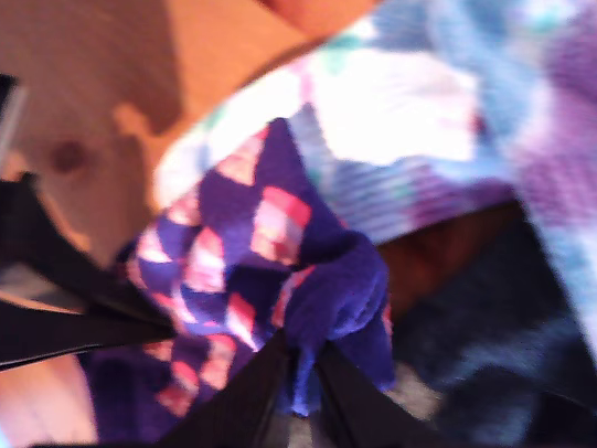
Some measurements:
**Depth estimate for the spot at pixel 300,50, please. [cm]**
18.3 cm or so.

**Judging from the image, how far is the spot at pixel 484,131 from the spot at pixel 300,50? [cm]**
roughly 7.6 cm

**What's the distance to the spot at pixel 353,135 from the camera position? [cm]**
About 16.1 cm from the camera.

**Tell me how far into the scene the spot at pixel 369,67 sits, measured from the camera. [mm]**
Its depth is about 159 mm.

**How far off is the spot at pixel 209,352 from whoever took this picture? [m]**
It's roughly 0.193 m from the lens.

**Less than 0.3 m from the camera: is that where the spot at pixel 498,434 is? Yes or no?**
yes

